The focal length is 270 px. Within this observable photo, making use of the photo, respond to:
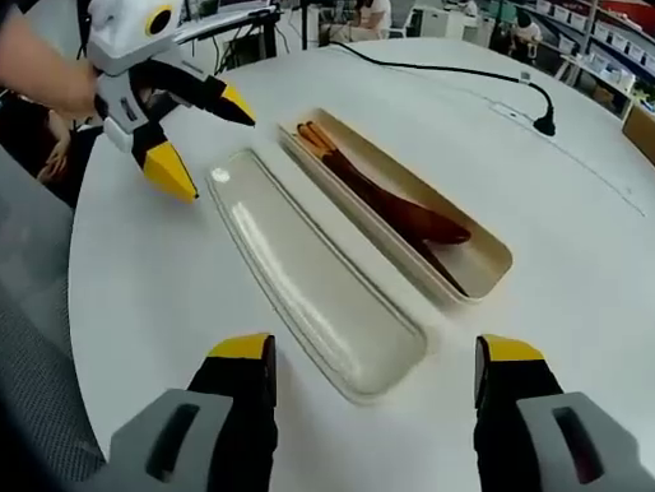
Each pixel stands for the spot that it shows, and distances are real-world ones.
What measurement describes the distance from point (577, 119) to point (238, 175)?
2.009ft

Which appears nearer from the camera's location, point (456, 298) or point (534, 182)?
point (456, 298)

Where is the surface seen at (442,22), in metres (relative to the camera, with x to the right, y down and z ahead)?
(1.324, -2.771, 2.248)

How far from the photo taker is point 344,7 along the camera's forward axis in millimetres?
1933

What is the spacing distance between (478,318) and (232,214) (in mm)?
188

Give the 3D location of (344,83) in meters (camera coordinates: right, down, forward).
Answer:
(0.019, -0.245, 0.356)

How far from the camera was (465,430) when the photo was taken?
10.3 cm

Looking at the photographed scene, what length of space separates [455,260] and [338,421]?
115 mm

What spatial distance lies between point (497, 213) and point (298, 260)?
16.0cm

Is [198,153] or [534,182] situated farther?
[198,153]

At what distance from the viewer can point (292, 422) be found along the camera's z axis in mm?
116

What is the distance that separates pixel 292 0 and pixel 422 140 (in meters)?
2.571

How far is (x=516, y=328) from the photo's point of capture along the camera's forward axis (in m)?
0.131

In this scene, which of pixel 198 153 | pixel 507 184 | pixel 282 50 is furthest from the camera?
pixel 282 50

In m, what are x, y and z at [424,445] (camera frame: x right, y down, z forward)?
(0.043, 0.103, 0.102)

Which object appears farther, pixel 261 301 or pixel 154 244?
pixel 154 244

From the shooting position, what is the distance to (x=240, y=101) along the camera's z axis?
0.213m

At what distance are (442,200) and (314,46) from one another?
7.105 feet

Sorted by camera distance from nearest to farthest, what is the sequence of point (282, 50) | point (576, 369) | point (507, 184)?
1. point (576, 369)
2. point (507, 184)
3. point (282, 50)

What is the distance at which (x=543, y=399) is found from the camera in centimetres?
4.8

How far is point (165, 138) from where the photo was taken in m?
0.160

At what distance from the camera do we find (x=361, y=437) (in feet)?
0.358

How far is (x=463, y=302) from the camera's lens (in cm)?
12.5
